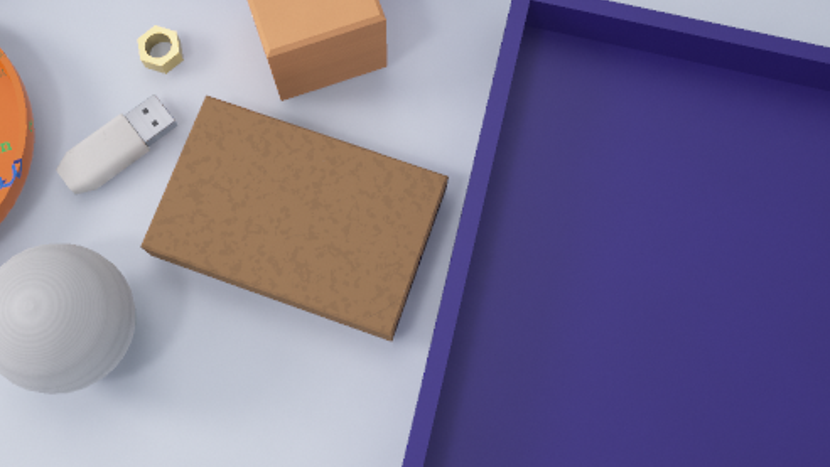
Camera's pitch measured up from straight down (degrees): 14
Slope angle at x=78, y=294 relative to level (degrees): 35
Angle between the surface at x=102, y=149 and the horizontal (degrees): 0
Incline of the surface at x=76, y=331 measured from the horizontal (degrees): 38
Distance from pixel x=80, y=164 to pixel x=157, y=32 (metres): 0.050
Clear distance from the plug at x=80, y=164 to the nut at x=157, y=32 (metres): 0.010
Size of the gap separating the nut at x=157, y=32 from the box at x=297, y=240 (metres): 0.021
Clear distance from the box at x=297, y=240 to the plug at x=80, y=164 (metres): 0.009
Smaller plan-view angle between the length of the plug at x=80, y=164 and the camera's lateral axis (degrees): 39
